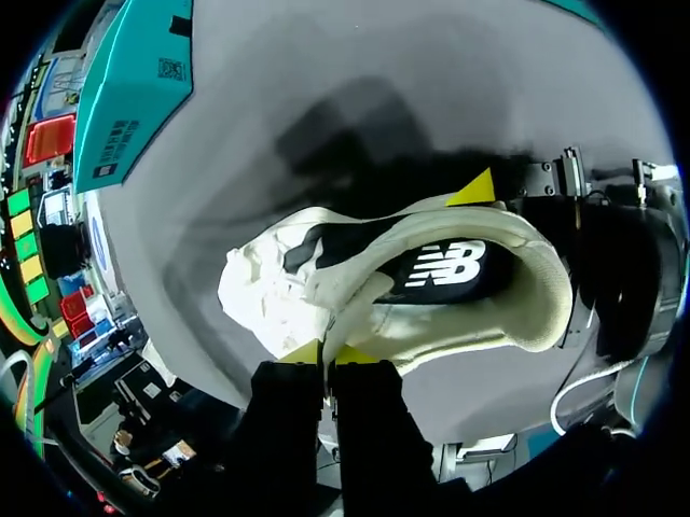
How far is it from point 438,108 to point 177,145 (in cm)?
32.8

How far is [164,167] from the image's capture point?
26.2 centimetres

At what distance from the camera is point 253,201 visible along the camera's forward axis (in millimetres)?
224

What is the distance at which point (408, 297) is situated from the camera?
6.29 inches

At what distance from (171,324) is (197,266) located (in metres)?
0.26

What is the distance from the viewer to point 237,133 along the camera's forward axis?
0.20 metres

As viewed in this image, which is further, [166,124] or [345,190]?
[166,124]

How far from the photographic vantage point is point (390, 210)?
18.1cm

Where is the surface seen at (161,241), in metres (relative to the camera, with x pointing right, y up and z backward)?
(-0.318, 0.029, -0.323)

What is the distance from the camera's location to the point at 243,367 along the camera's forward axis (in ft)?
1.14

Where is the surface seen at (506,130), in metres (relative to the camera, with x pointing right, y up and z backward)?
(0.135, 0.101, -0.123)

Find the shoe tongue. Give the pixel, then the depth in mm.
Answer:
(342, 306), 99 mm

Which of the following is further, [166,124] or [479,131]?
[166,124]

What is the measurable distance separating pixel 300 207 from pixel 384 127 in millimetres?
104

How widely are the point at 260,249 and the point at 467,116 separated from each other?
0.20 metres

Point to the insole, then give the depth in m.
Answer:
(441, 269), 0.144 m

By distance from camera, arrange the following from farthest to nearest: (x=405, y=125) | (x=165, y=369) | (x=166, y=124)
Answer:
1. (x=165, y=369)
2. (x=166, y=124)
3. (x=405, y=125)

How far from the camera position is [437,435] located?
0.839 feet

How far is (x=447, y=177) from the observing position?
0.16 meters
